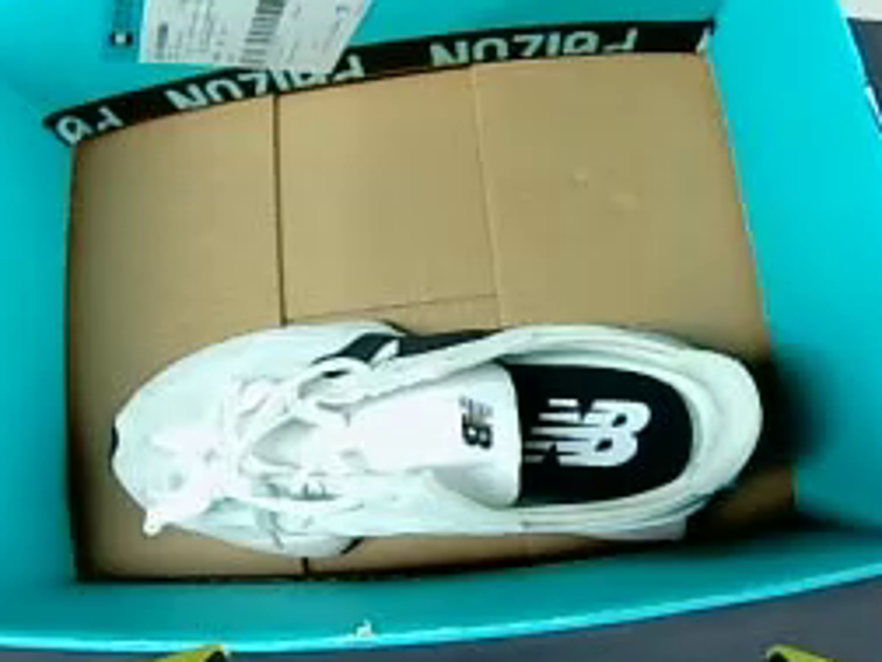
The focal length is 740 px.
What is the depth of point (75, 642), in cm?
20.8
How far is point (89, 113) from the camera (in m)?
0.36
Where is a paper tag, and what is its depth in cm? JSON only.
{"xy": [204, 19], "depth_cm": 30.5}
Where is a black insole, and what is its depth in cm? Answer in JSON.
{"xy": [607, 432], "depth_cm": 31.8}
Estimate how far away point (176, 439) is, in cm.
30.2
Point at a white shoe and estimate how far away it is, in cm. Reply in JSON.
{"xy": [302, 439], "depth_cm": 28.9}
